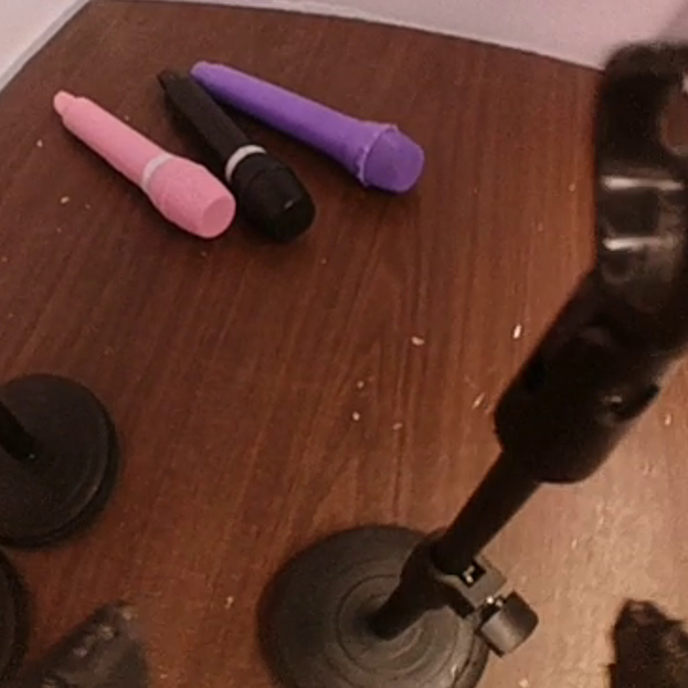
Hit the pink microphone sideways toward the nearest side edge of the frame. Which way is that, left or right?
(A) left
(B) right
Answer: (A)
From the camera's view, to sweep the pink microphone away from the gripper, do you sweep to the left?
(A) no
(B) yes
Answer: (B)
